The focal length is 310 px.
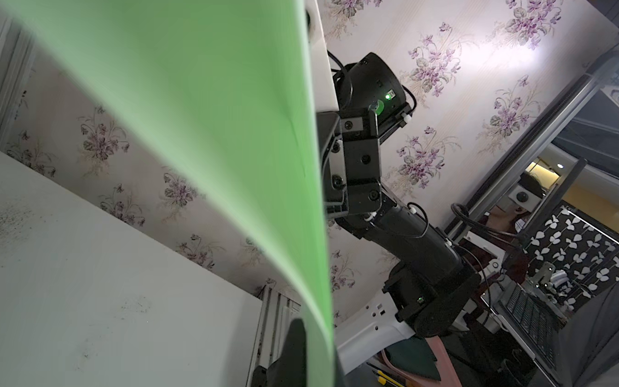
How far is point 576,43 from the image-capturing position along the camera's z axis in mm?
614

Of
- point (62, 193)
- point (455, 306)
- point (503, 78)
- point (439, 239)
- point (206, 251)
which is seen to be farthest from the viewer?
point (206, 251)

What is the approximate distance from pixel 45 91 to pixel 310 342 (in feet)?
2.90

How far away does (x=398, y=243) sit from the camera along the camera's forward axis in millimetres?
391

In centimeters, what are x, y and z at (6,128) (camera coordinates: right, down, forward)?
(-70.3, -14.4, 70.6)

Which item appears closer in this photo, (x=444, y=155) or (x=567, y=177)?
(x=567, y=177)

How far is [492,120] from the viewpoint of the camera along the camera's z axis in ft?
2.26

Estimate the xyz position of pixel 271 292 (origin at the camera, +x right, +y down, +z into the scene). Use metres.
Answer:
(-0.102, 0.246, 0.871)

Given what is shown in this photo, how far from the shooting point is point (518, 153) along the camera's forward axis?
0.69 meters

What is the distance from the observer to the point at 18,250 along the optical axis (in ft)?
1.84

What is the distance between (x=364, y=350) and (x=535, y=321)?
0.46 meters

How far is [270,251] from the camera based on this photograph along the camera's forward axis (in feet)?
0.27

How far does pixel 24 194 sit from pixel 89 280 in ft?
0.77

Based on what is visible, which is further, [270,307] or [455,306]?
[270,307]

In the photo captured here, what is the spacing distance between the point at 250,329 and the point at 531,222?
64.6cm

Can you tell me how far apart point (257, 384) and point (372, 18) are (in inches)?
28.83

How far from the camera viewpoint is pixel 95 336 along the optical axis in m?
0.54

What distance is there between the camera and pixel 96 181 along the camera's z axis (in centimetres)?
77.0

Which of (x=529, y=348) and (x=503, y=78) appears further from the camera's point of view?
(x=503, y=78)

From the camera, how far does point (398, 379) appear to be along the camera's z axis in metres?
0.91

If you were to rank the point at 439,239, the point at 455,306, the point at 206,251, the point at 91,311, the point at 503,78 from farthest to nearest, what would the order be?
1. the point at 206,251
2. the point at 503,78
3. the point at 91,311
4. the point at 455,306
5. the point at 439,239

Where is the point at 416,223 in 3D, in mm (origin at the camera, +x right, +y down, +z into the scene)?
(131, 32, 385)

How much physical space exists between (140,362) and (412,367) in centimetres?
75.1
